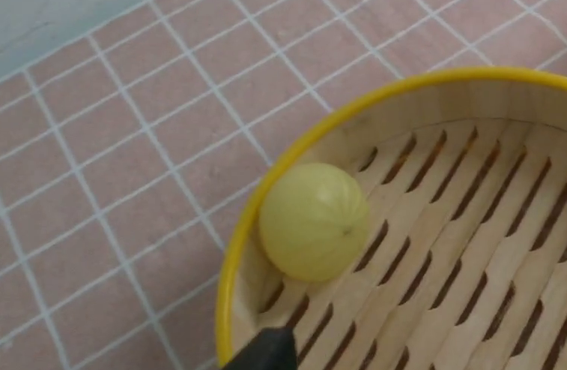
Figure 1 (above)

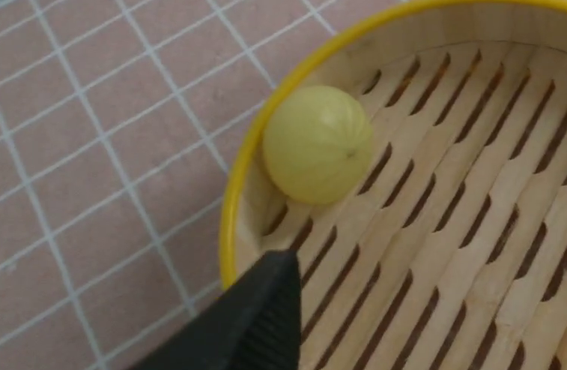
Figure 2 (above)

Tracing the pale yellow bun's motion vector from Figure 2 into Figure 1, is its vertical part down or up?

down

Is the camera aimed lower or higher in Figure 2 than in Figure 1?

lower

